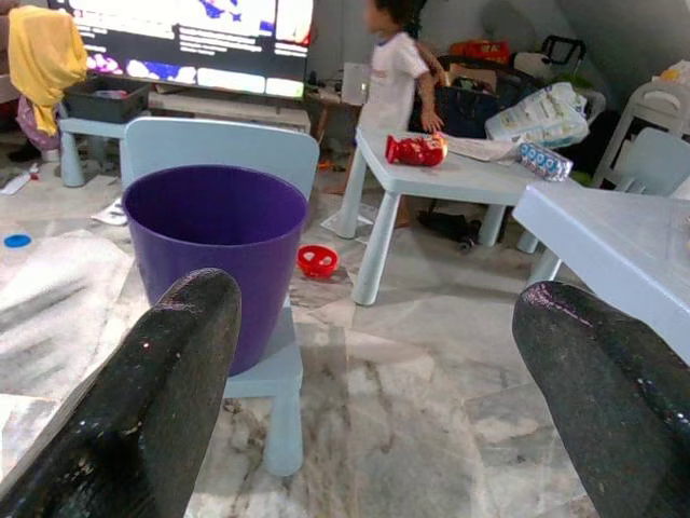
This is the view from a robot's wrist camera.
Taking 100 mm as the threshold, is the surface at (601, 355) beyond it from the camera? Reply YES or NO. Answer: NO
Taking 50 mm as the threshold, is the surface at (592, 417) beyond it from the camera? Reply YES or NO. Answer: YES
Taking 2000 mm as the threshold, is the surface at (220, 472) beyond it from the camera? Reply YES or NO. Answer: NO
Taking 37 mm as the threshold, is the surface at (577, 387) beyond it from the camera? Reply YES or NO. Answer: YES
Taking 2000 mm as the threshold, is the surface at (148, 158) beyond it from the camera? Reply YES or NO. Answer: NO
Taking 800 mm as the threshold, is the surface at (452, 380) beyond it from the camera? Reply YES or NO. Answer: YES
